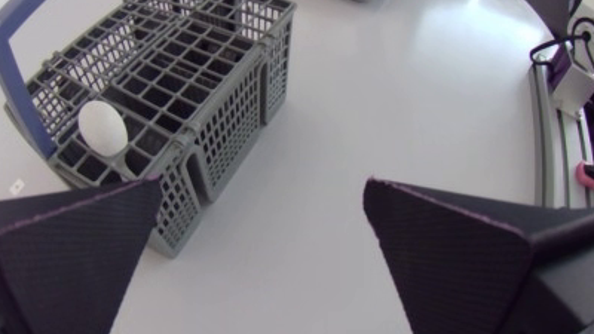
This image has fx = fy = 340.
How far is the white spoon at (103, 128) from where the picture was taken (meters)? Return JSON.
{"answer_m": 0.156}
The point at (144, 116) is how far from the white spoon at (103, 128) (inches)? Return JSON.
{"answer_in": 1.8}
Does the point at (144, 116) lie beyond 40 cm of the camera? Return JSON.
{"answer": false}
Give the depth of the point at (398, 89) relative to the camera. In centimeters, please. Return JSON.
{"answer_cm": 38.3}
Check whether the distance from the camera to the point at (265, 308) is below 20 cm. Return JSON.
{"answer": false}
